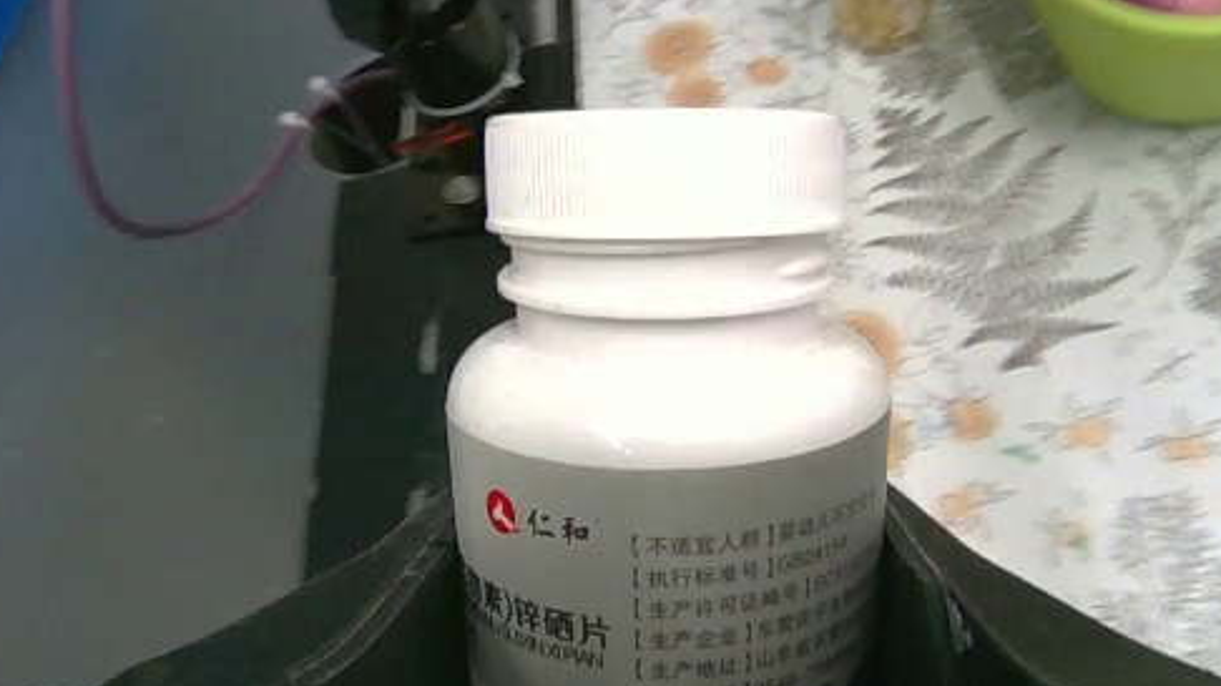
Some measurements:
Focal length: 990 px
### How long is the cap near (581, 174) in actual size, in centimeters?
about 3.7cm

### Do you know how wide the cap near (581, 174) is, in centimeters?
about 1.2cm

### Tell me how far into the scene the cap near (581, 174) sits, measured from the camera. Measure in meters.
about 0.093m

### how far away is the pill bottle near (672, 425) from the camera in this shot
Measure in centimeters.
about 9.3cm

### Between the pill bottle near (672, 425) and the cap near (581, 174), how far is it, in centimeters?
about 2.5cm

